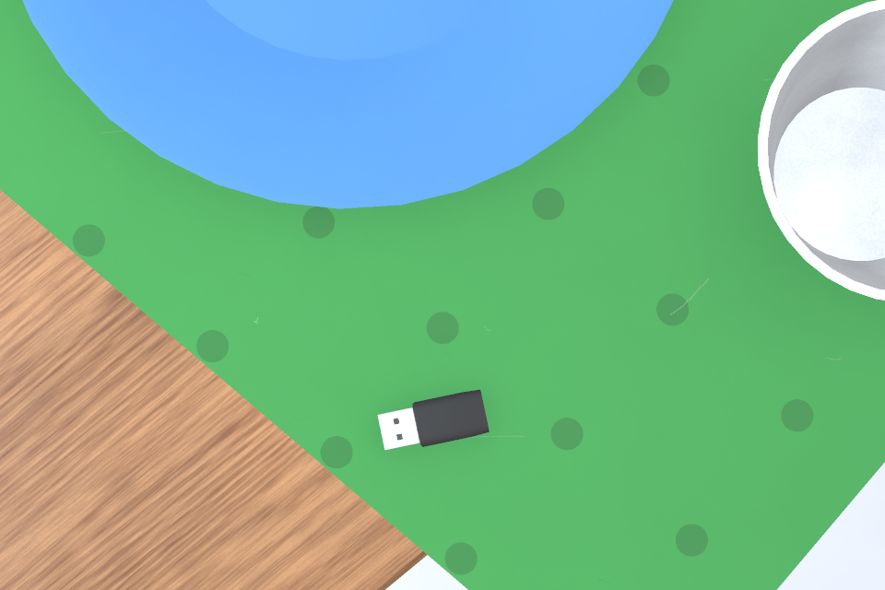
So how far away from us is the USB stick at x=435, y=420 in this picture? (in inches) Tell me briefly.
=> Close to 32.6 inches.
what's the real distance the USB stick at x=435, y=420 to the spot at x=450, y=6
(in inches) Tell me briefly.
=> roughly 5.4 inches
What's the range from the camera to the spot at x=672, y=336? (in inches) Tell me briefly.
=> The camera is 32.9 inches from the spot at x=672, y=336.
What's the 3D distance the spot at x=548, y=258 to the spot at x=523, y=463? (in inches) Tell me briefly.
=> approx 2.7 inches
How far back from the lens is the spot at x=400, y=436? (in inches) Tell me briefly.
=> 32.6 inches from the camera.
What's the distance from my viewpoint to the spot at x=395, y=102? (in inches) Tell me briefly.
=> It's about 32.6 inches away.
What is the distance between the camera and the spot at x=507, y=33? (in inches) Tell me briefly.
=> 32.7 inches, roughly.
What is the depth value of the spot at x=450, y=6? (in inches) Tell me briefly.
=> 32.9 inches.
